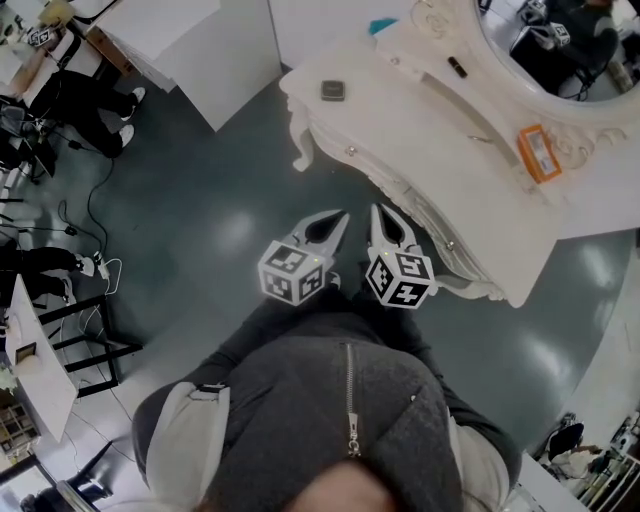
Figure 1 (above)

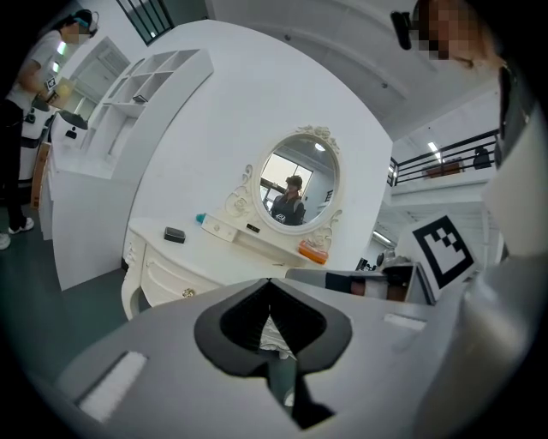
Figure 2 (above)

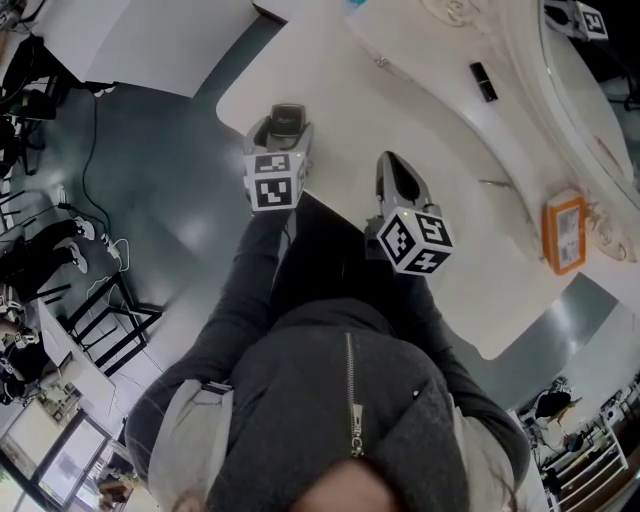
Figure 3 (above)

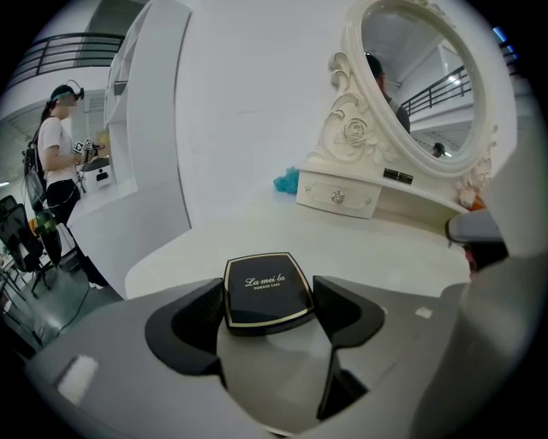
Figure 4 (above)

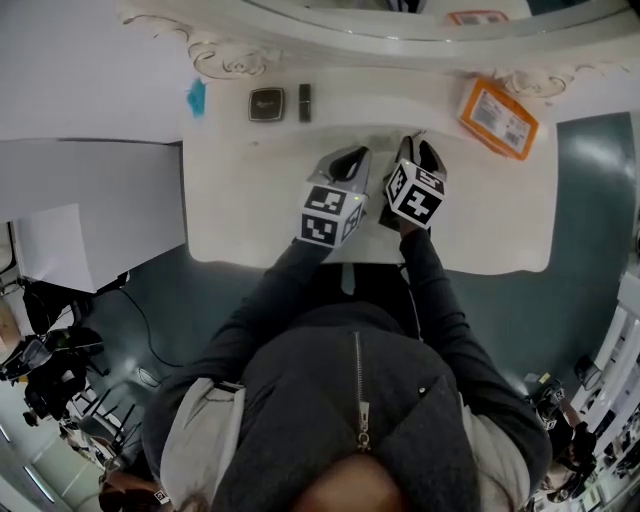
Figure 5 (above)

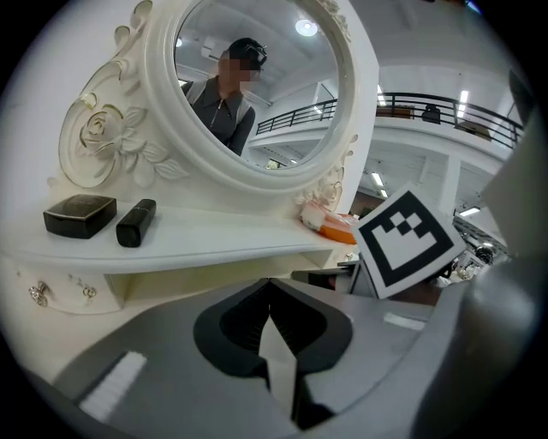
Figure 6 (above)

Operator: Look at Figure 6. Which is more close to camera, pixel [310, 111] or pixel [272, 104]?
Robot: pixel [310, 111]
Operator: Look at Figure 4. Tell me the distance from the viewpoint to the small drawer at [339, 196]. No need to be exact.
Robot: 239mm
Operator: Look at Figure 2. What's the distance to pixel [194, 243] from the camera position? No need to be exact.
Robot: 422mm
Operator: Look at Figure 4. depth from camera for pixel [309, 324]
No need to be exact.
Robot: 84mm
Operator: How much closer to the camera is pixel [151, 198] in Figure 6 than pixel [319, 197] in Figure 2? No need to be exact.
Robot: 617mm
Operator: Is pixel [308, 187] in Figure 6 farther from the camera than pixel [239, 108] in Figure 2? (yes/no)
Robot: no
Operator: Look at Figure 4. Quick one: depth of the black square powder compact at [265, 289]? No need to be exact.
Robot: 92mm
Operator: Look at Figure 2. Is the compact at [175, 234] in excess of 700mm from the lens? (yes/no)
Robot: no
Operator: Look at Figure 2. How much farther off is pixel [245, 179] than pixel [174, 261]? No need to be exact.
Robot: 421mm
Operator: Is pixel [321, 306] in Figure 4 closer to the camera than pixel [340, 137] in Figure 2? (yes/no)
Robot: yes
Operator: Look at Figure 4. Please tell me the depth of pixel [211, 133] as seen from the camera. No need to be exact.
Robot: 462mm
